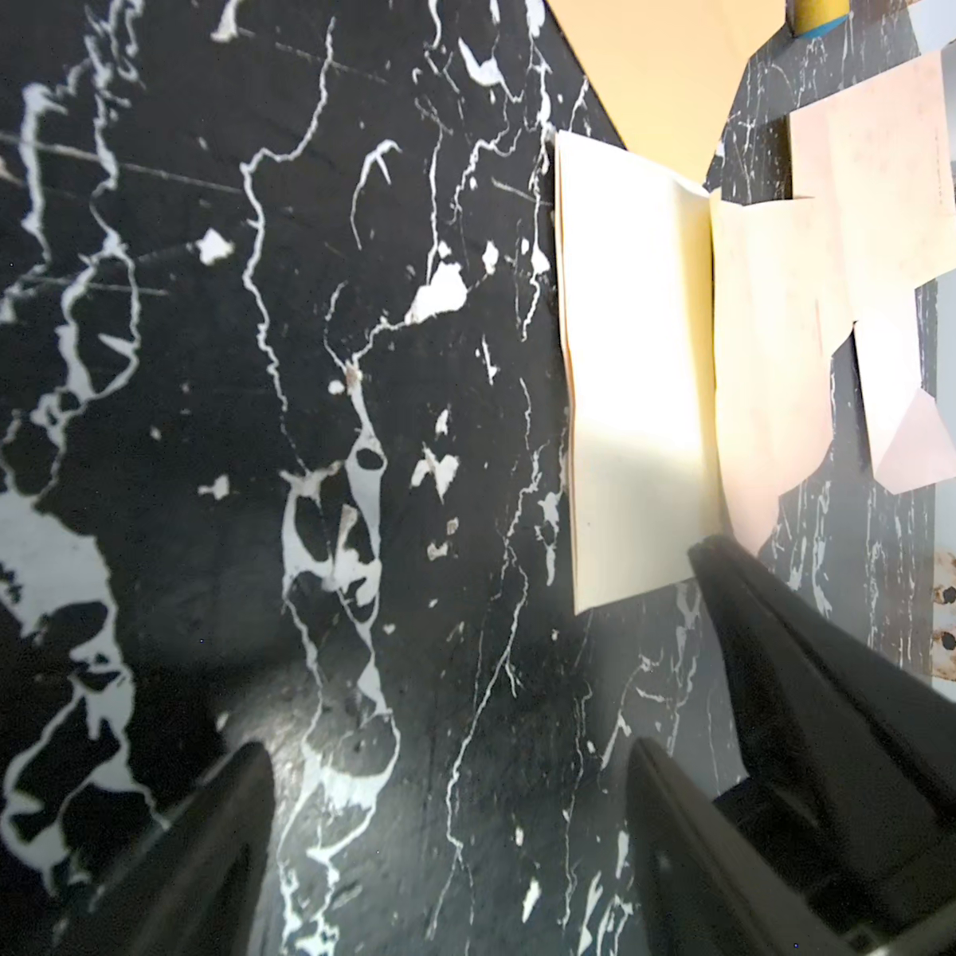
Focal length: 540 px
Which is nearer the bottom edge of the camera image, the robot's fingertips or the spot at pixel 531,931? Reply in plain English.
The spot at pixel 531,931 is nearer the bottom of the camera image than the robot's fingertips.
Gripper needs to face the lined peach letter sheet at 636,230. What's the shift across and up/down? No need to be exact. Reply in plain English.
To line the gripper up with the lined peach letter sheet at 636,230, it should move 7 cm right and 7 cm up.
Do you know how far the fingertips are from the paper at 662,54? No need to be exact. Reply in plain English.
Distance from the claw tips to the paper at 662,54 is estimated at 24 cm.
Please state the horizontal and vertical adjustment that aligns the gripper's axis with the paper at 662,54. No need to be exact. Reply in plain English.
In the gripper frame, pointing the fingers straight at the paper at 662,54 calls for a shift of 8 cm right and 13 cm up.
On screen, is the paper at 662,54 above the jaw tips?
Yes.
